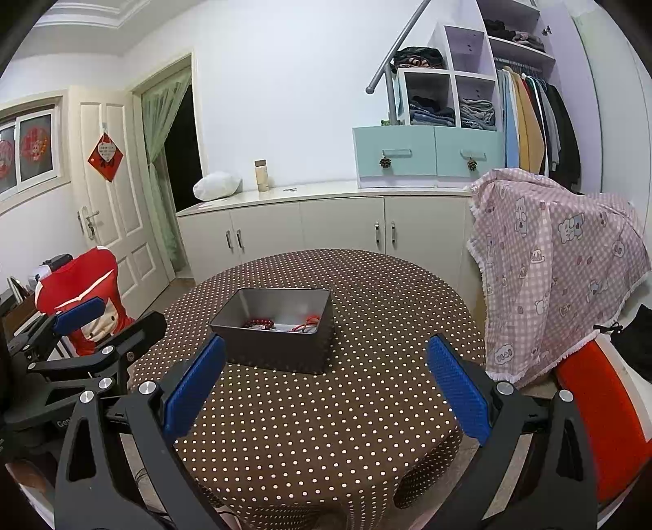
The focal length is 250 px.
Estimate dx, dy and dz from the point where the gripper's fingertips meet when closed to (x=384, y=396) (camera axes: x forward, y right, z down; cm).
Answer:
(11.4, 6.3, 10.6)

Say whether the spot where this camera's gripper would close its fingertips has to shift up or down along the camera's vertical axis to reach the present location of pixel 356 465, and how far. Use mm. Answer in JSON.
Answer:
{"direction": "down", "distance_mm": 144}

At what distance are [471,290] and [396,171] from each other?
690 mm

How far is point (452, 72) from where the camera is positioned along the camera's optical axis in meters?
0.782

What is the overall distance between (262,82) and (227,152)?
0.541 m

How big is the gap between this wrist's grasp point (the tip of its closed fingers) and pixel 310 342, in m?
0.140

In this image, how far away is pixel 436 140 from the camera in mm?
942

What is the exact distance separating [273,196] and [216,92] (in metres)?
1.005

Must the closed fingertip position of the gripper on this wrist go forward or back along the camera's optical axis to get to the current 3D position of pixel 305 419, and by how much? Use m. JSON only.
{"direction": "forward", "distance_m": 0.099}

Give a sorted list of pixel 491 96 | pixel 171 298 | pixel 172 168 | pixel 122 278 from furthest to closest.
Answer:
pixel 172 168
pixel 171 298
pixel 122 278
pixel 491 96

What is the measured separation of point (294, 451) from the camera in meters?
0.192

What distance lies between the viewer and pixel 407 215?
3.379 ft

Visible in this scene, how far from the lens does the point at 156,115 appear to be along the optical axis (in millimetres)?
1587

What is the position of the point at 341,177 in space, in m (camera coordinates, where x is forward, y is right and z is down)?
(1.444, 0.097, -0.525)

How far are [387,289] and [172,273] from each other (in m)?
2.429

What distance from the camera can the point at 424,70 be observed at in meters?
0.816

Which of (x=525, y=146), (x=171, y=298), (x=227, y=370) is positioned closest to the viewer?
(x=227, y=370)

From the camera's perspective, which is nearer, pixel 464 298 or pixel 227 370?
pixel 227 370

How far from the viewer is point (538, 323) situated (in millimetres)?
533

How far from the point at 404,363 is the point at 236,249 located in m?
1.149

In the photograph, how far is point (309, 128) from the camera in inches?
53.10

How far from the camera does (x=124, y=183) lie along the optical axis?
1.504m

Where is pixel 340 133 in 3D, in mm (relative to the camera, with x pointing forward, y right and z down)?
(1326, 90, -771)

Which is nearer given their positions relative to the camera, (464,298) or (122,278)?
(464,298)

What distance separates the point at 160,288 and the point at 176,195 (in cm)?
96.2

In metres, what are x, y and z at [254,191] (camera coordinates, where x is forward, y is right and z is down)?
(1.520, -0.454, -0.478)

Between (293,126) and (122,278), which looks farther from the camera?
(122,278)
